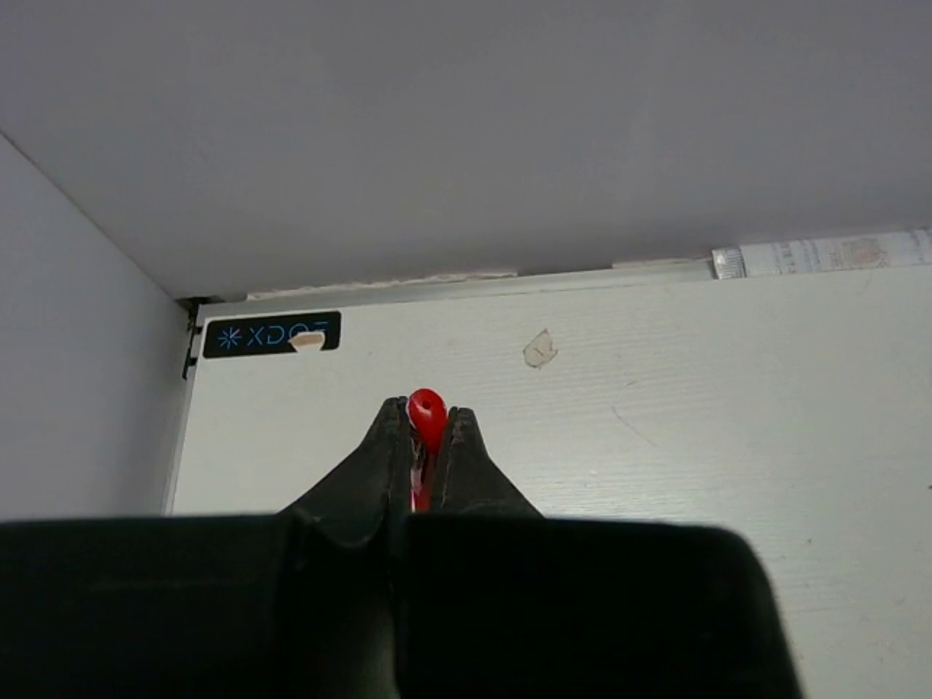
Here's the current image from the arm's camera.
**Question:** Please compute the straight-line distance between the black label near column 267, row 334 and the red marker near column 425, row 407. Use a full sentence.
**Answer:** The distance of the black label near column 267, row 334 from the red marker near column 425, row 407 is about 35.5 cm.

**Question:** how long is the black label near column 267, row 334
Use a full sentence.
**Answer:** The overall length of the black label near column 267, row 334 works out to 11.1 cm.

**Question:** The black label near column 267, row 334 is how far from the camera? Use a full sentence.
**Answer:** The range from the camera to the black label near column 267, row 334 is 45.7 cm.

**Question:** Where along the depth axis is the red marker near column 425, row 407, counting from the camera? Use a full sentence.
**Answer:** From where the picture was taken, the red marker near column 425, row 407 is about 13.4 cm away.

